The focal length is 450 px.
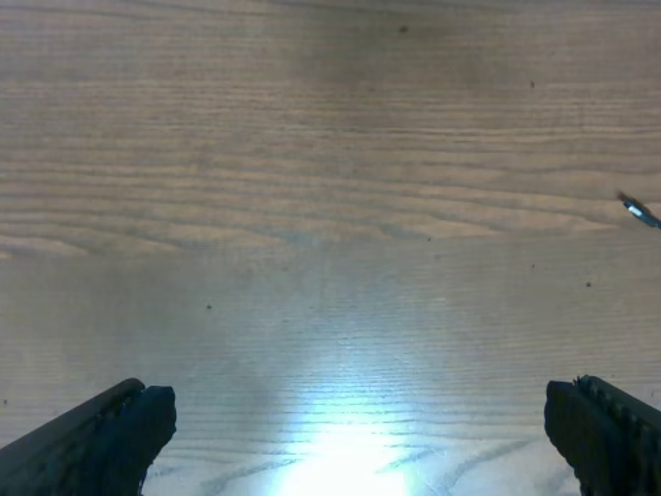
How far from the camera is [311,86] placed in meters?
0.38

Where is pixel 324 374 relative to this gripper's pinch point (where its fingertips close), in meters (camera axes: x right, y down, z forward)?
(-0.010, 0.072, 0.283)

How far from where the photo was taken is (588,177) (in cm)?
37.3

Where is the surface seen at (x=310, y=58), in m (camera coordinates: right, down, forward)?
(-0.016, -0.159, 0.376)

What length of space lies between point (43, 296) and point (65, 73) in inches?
7.24

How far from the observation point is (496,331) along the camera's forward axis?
1.231ft

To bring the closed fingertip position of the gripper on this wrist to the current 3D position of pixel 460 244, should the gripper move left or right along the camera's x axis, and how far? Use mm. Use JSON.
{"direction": "right", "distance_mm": 106}

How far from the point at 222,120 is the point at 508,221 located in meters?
0.26

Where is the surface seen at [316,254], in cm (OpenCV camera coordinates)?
(-1.1, 0.5, 37.7)

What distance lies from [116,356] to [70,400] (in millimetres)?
52

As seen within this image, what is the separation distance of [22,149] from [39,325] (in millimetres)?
145

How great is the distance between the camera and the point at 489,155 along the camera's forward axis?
37.4 cm

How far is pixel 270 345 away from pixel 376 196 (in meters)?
0.15

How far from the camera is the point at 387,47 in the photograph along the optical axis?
1.229ft

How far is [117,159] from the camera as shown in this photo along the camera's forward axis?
37.9cm

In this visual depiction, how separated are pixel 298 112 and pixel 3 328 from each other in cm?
30.0

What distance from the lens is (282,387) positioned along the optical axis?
0.38 metres

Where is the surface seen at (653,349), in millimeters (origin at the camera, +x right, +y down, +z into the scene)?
(285, 89, 373)

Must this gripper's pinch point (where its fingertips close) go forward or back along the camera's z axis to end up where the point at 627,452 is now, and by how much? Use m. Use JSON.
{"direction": "back", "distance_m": 0.025}

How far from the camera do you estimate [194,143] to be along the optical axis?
37.8 centimetres

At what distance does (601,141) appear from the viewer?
372 millimetres

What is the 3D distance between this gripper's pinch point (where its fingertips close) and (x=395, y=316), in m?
0.29
